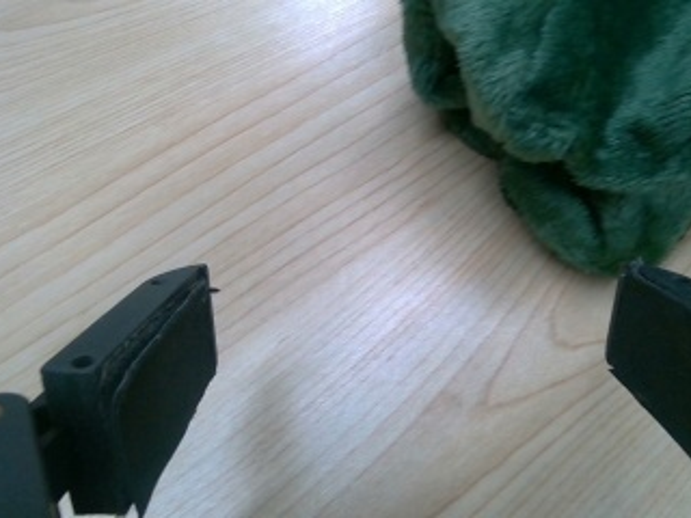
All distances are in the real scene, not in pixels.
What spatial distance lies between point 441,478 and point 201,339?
0.069 m

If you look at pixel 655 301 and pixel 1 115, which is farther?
pixel 1 115

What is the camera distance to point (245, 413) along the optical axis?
0.125 meters

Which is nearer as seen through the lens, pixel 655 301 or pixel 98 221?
pixel 655 301

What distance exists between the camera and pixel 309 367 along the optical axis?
12.9cm

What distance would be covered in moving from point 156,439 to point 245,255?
0.078 meters

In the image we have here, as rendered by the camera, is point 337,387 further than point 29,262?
No

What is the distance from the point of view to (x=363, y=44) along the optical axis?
188 millimetres

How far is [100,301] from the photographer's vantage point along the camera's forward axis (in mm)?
141

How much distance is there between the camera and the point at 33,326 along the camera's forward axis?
0.453 ft

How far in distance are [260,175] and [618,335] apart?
0.116 metres

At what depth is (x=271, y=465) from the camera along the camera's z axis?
119 millimetres

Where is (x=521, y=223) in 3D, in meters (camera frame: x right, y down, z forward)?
(0.056, -0.011, 0.147)

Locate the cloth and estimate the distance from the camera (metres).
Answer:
[620,111], 0.110 metres

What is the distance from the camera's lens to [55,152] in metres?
0.168

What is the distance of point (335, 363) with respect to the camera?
13.0 centimetres

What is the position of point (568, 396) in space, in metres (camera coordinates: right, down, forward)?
(0.060, 0.037, 0.123)

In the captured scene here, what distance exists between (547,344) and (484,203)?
0.049 meters
